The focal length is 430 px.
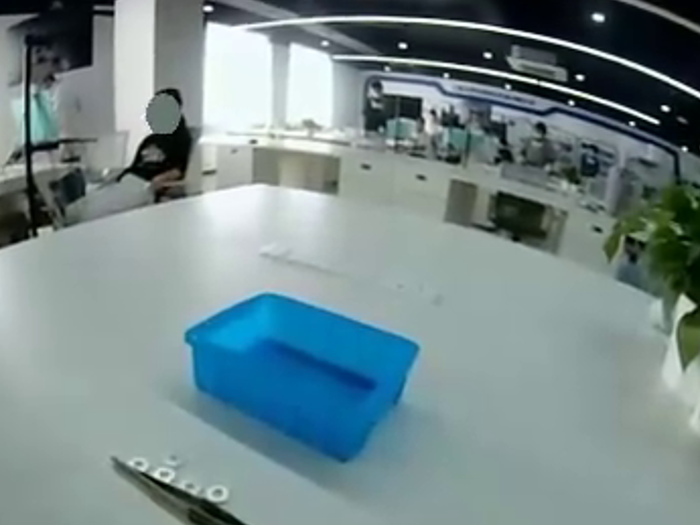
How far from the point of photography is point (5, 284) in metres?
0.494

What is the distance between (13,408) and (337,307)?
38.6 centimetres

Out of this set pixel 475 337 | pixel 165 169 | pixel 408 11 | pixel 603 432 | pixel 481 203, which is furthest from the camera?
pixel 408 11

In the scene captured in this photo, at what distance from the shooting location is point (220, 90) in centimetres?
448.6

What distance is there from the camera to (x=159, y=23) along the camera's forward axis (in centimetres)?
351.5

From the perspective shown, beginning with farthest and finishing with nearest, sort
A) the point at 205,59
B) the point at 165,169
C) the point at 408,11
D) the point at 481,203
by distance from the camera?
the point at 408,11 > the point at 205,59 > the point at 481,203 > the point at 165,169

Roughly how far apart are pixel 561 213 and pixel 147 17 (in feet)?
13.120

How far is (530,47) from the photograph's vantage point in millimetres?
5110

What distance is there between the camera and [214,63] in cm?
435.2

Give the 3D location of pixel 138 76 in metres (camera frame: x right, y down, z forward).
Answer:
(-1.919, -1.976, 3.638)

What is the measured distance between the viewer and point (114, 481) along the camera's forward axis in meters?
0.224

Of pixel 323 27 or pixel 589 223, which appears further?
pixel 323 27

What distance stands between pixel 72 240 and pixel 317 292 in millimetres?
517

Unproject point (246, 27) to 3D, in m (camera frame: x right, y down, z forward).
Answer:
(-1.066, -3.002, 4.702)

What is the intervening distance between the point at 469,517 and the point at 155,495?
215 millimetres

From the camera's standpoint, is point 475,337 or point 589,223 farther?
point 589,223

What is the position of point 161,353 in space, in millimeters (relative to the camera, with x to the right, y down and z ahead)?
(-183, 86, 382)

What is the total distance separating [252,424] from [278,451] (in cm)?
3.5

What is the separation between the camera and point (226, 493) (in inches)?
9.29

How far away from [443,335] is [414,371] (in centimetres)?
10.2

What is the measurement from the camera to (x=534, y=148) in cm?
517.9

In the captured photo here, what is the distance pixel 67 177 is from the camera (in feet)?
6.822

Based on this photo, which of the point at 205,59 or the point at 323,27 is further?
the point at 323,27
